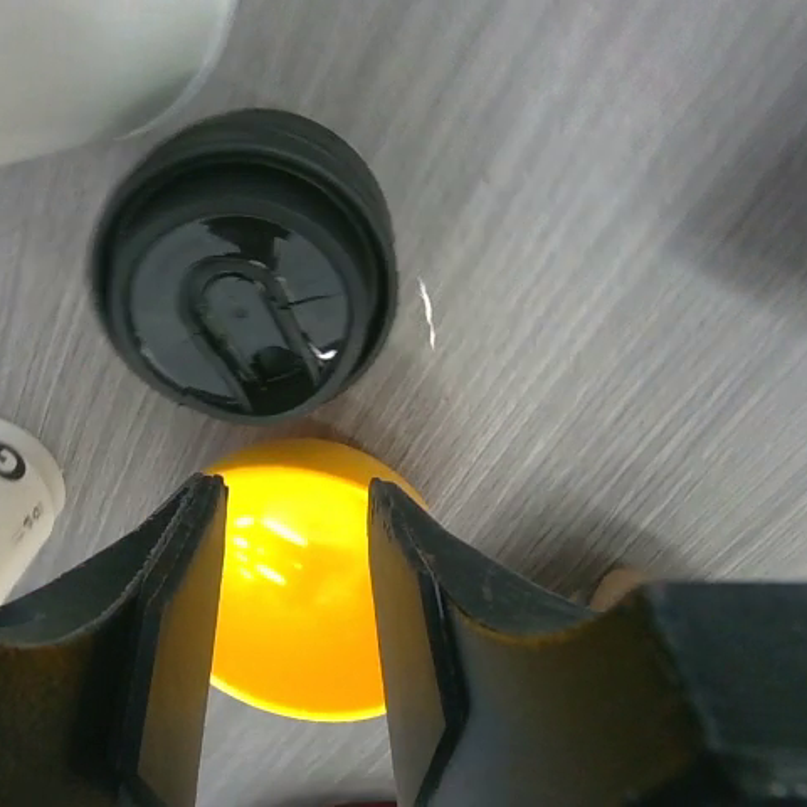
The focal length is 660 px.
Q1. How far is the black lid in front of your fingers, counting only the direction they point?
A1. 59 mm or so.

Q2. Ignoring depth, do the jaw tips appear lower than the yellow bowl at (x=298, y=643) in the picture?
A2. No.

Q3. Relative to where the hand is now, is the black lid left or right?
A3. Left!

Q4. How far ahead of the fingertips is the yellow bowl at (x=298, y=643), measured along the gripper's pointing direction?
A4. 15 mm or so.

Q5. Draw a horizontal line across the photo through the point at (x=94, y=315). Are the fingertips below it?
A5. Yes.

